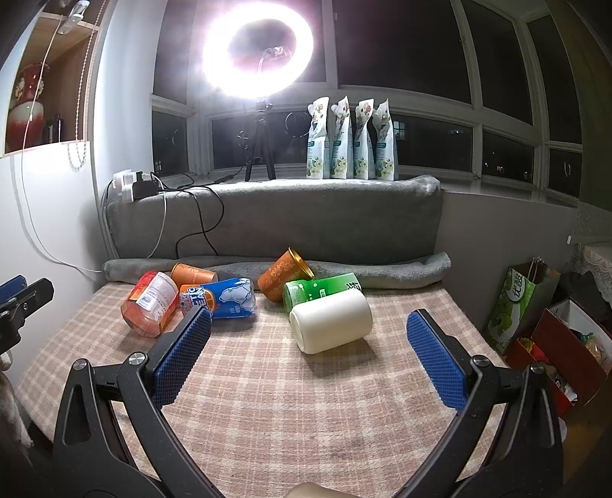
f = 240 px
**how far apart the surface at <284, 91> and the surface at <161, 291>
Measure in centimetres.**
Close to 108.9 centimetres.

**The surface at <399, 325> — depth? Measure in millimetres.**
Close to 339 millimetres.

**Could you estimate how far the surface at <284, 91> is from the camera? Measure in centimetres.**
About 101.1 centimetres from the camera.

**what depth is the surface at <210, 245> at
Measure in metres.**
Estimated at 0.482 metres.

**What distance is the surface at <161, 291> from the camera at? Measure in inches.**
The surface at <161, 291> sits about 12.9 inches away.

